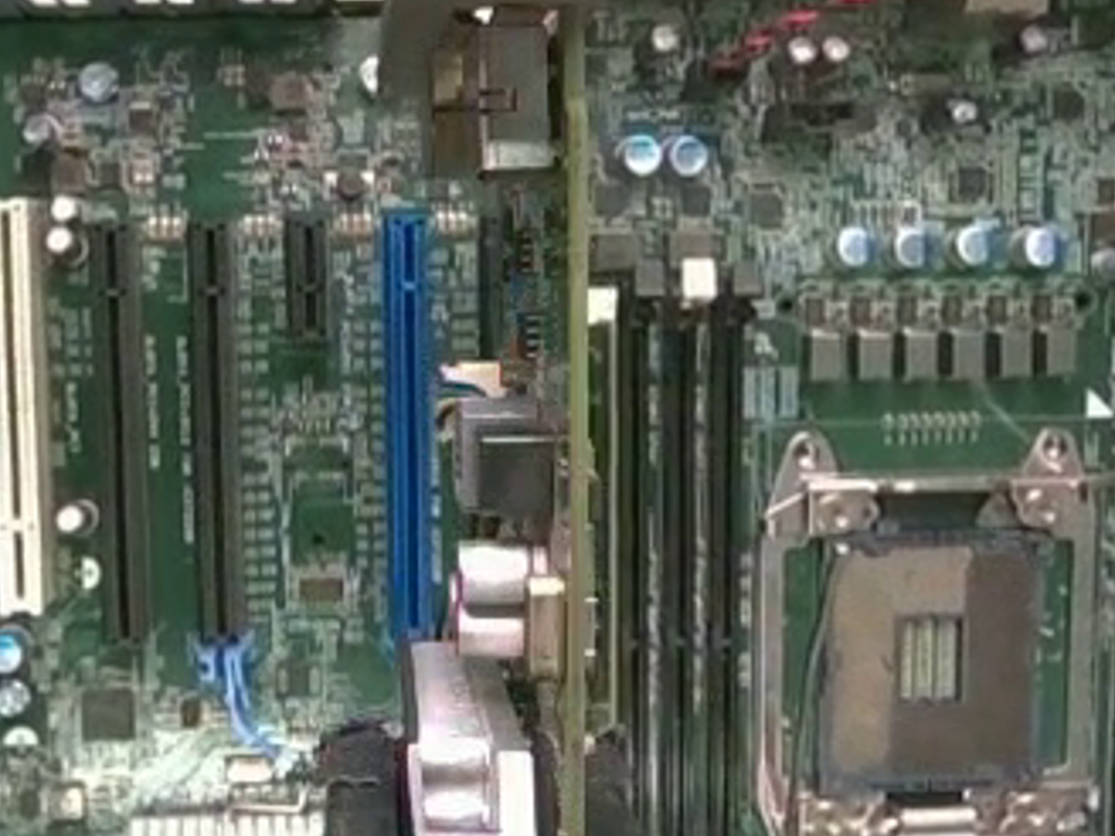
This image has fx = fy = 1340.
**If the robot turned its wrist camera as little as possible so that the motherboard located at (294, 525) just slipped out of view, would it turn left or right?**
right

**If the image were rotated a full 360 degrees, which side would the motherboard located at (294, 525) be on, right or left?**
left

